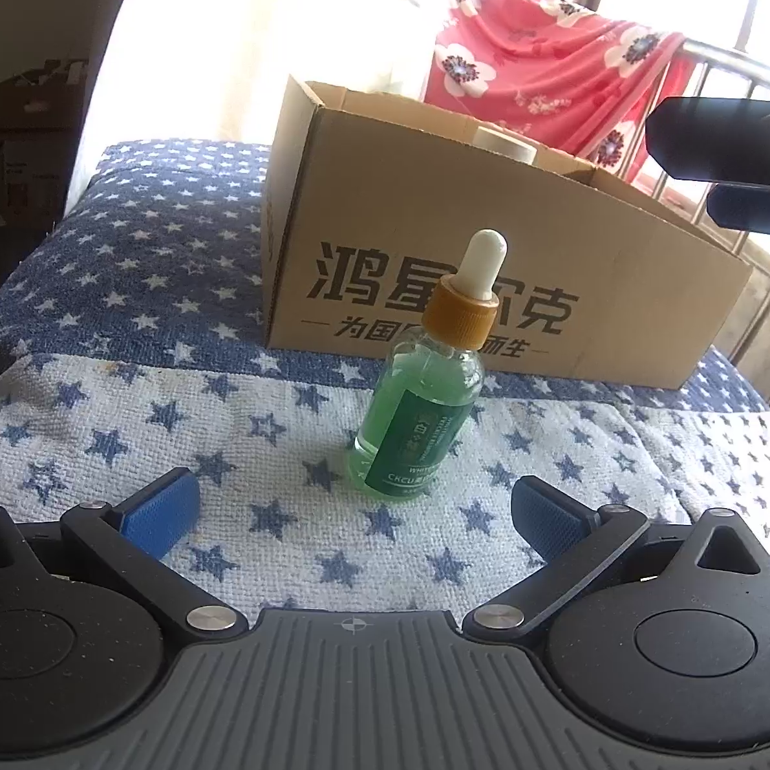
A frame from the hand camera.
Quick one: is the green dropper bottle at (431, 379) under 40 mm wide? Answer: Yes
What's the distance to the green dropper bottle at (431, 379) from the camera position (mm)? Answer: 136 mm, roughly.
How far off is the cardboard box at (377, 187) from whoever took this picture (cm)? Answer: It's roughly 17.3 cm from the lens.
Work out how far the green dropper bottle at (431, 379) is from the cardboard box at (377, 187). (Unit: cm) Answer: Straight line: 8.0 cm.
